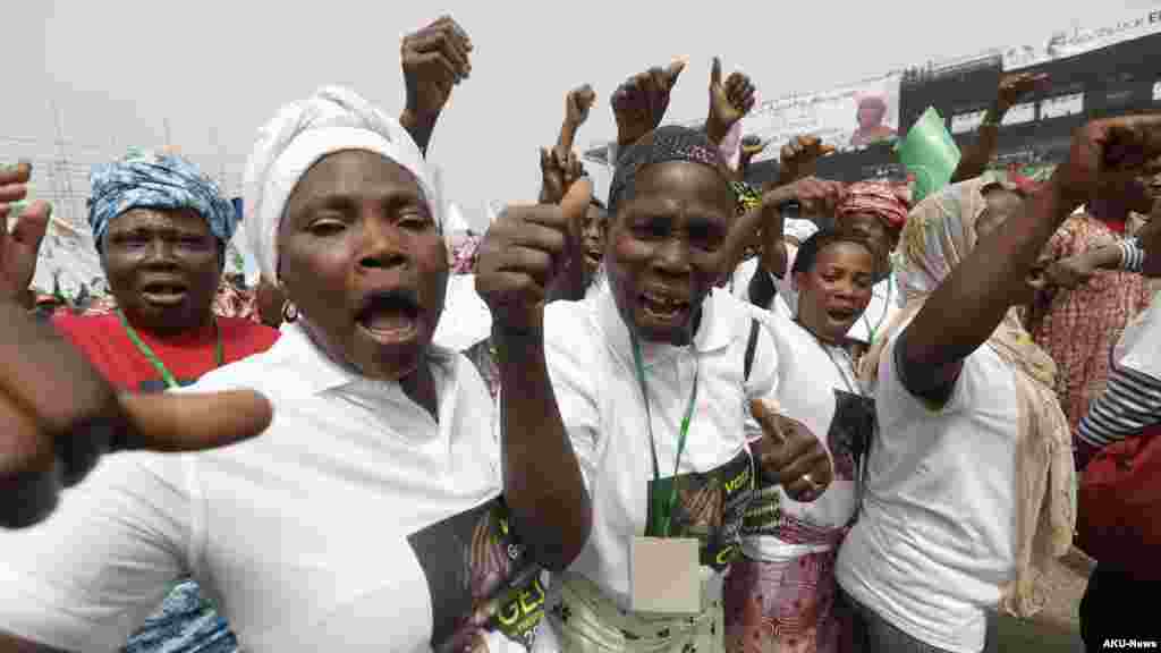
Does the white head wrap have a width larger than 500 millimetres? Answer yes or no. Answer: No
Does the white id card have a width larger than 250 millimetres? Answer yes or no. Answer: No
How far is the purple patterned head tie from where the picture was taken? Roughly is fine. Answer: It's 1100 millimetres away.
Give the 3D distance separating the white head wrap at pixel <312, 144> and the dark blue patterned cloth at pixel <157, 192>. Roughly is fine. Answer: My estimate is 545 millimetres.
